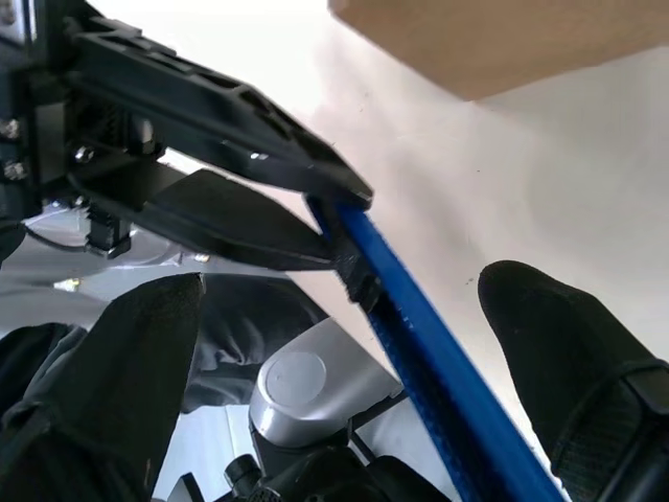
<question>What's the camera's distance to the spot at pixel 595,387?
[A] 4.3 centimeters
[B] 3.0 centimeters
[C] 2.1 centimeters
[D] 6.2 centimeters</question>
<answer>[D] 6.2 centimeters</answer>
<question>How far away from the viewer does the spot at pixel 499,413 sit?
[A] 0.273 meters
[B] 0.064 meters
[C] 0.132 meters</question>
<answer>[B] 0.064 meters</answer>
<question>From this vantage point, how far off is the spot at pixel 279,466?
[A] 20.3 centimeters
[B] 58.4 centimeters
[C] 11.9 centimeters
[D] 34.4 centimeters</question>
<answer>[D] 34.4 centimeters</answer>
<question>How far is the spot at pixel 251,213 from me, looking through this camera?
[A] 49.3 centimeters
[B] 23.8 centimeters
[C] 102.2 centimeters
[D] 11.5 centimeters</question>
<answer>[D] 11.5 centimeters</answer>
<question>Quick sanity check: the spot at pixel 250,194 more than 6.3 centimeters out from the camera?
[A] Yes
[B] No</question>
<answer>[A] Yes</answer>
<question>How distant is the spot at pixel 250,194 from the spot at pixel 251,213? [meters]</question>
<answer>0.009 meters</answer>
